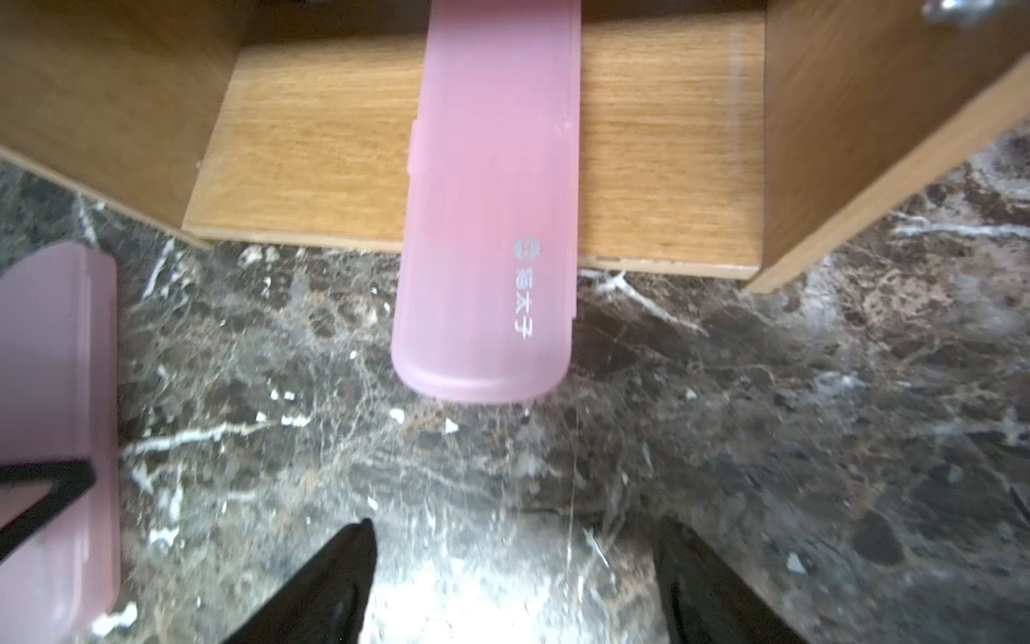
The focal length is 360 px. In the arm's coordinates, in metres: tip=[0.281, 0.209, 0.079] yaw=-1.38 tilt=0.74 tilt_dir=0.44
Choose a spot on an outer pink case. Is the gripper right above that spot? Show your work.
Outer pink case: at (488, 260)
Where the gripper would land: (547, 490)
Gap right in the image ~ -0.019 m
Gap up in the image ~ 0.090 m
Image right, in the arm's axes = (cos(yaw), sin(yaw)) = (cos(-1.38), sin(-1.38)) = (0.190, -0.982)
Image up, in the arm's axes = (-sin(yaw), cos(yaw)) = (0.982, 0.190)
Move = gap right * image right + gap up * image up = -0.019 * (0.190, -0.982) + 0.090 * (0.982, 0.190) = (0.085, 0.036) m
Goal = tip + move = (0.281, 0.209) + (0.085, 0.036) = (0.366, 0.245) m
Length of the move = sqrt(0.085**2 + 0.036**2) = 0.092 m
Lined up (within 0.02 m)? 0.092 >= 0.02, so no
